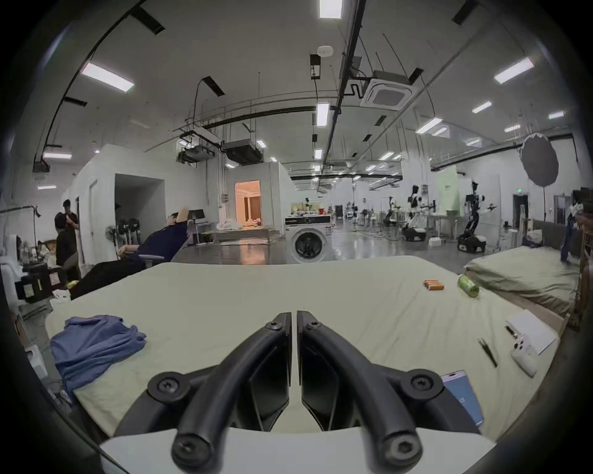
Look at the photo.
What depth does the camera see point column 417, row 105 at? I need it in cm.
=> 481.2 centimetres
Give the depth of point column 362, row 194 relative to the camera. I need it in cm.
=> 807.4 centimetres
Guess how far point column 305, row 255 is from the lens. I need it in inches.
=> 92.3 inches
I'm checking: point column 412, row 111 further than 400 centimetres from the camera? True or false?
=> true
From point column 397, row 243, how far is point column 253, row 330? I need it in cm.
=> 471.3 centimetres
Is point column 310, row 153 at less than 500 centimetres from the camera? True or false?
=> false
